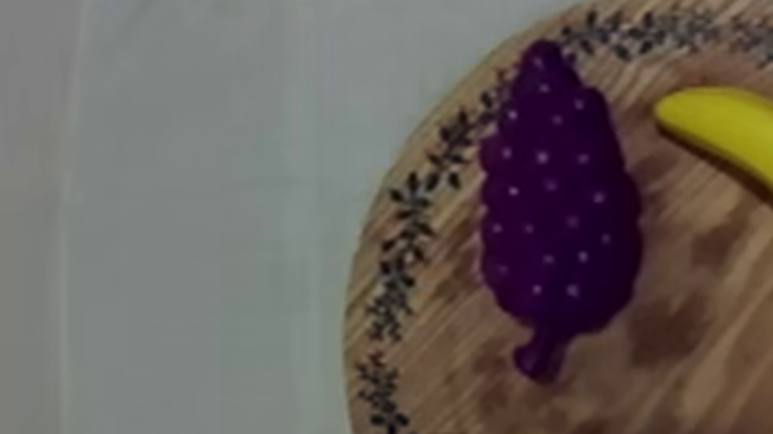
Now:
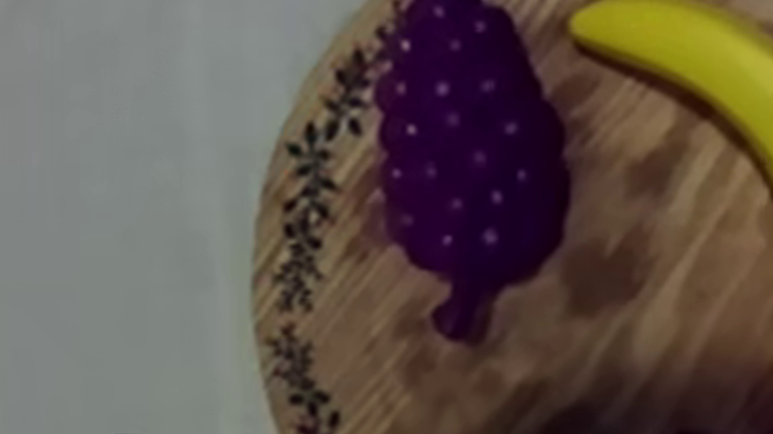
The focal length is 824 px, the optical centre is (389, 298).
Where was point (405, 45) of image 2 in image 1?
[512, 115]
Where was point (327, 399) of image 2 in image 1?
[406, 422]
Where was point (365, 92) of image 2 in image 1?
[466, 150]
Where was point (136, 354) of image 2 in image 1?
[223, 367]
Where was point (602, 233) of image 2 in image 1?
[666, 295]
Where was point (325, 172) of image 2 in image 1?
[423, 218]
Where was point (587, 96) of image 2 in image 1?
[664, 173]
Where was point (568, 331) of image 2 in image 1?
[629, 379]
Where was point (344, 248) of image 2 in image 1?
[434, 289]
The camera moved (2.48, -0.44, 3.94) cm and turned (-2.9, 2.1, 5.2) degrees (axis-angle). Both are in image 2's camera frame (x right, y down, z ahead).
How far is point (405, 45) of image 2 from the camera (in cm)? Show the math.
In image 1: (512, 115)
Lens distortion: too large to triangulate
Estimated depth ≈ 28.7 cm
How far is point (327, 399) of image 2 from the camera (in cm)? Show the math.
In image 1: (406, 422)
Lens distortion: small
With the camera's turn undone = (406, 422) rotated by (2.9, -2.1, -5.2) degrees = (385, 379)
Disparity in x = 385 − 327 = 58 px
Pixels from centre = 385 − 389 = -4 px
Depth = (focal length × move right − pixels from centre × move ahead) / disparity = (824 × 2.48 − (-4) × 3.94) / 58 = (2043.52 − (-15.76)) / 58 = 2059.28 / 58 = 35.5 cm
